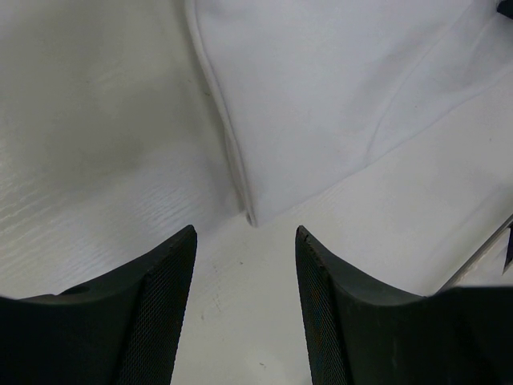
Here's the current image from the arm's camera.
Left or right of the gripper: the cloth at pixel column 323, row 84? right
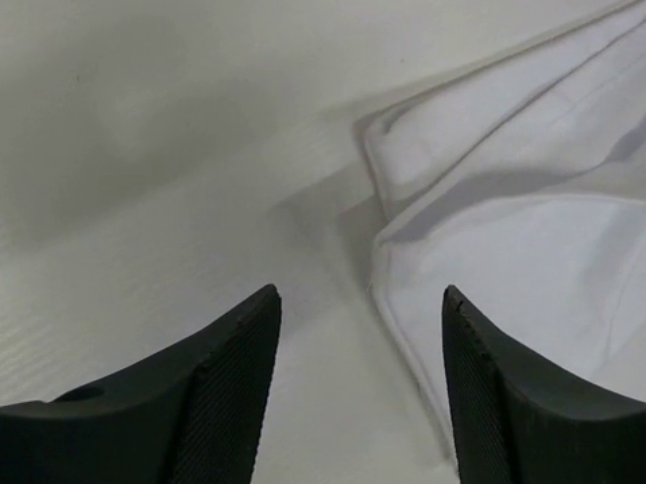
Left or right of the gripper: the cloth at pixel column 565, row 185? right
